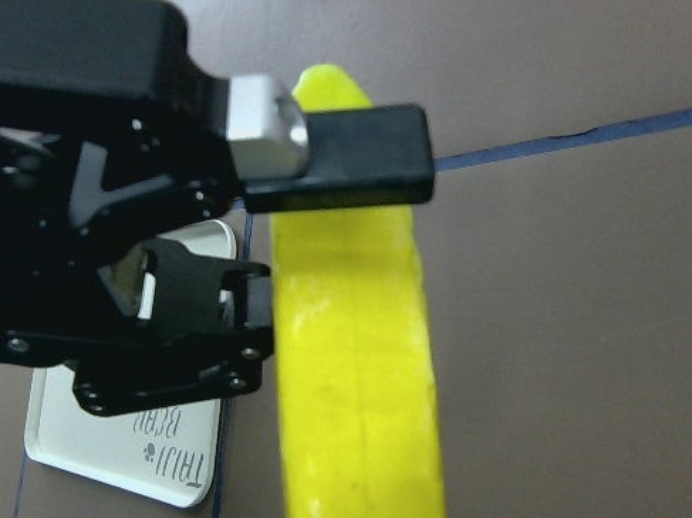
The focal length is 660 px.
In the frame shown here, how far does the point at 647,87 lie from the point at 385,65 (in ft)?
0.68

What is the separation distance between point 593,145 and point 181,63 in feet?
1.10

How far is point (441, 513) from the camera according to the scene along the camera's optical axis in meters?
0.13

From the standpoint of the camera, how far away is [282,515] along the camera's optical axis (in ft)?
1.66

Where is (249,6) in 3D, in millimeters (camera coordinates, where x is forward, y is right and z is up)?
(675, -99, 258)

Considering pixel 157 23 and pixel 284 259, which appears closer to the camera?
pixel 157 23

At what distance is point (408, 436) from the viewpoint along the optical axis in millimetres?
131

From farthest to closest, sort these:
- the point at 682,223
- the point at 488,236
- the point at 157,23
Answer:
1. the point at 488,236
2. the point at 682,223
3. the point at 157,23

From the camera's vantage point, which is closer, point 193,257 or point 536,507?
point 193,257

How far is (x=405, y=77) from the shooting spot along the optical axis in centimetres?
51.3

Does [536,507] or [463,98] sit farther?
[463,98]

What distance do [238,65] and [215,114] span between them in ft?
1.90

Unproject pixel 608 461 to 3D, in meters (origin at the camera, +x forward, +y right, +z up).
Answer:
(0.359, 0.141, -0.110)

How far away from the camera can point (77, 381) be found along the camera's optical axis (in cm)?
20.4

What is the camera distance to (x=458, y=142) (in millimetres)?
468

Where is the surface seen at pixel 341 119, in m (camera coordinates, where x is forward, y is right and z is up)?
(0.136, -0.001, 0.028)

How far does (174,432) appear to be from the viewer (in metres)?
0.61

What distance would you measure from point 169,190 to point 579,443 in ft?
1.02

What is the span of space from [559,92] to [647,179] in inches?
3.28

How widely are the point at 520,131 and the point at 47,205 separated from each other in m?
0.35

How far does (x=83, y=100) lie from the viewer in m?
0.11

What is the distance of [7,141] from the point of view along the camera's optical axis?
0.13 meters

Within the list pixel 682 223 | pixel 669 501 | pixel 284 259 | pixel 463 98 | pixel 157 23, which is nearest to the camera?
pixel 157 23
